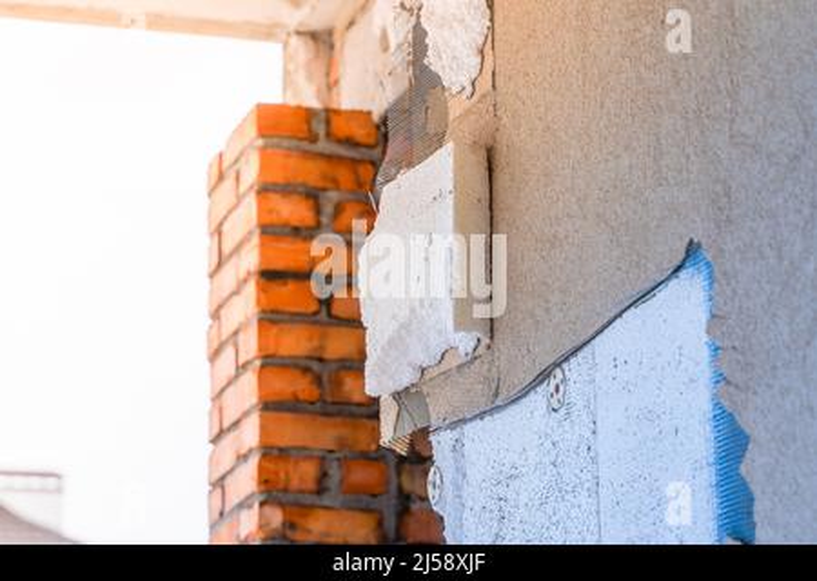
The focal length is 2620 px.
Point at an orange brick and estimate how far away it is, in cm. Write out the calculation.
Pixel: (305, 171)
Edges: (242, 166), (373, 175)
Apparent span = sqrt((373 - 242)^2 + (175 - 166)^2) = 131 px
True span ≈ 24.0 cm
Distance from the camera = focal length * true span / apparent span = 2620 * 24.0 / 131 = 480.0 cm
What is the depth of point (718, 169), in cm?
303.8
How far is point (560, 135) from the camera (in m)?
3.44
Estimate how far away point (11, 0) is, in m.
5.08
